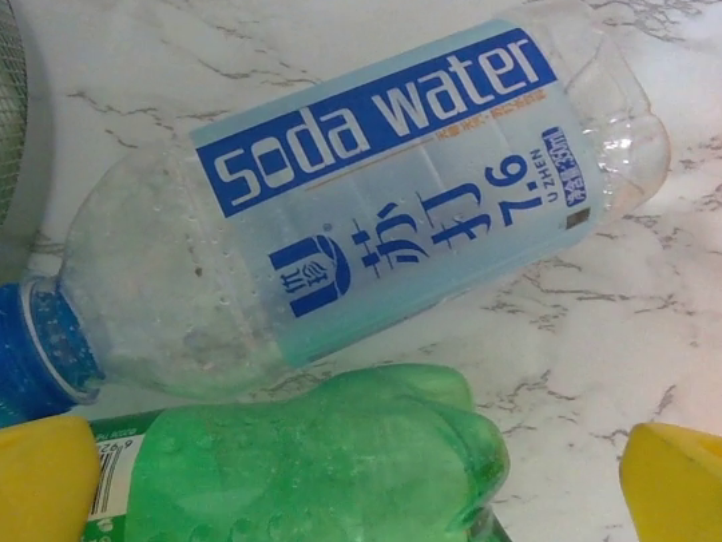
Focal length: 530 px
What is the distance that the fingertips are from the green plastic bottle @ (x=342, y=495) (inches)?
0.4 in.
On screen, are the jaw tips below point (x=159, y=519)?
No.
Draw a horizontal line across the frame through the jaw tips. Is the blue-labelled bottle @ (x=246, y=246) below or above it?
Above.
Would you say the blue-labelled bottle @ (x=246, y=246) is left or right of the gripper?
Left.
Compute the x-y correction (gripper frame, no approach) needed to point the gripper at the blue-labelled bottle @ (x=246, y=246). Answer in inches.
Left by 0.9 in / up by 1.2 in.
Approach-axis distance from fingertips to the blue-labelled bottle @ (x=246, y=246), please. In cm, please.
2.2 cm.
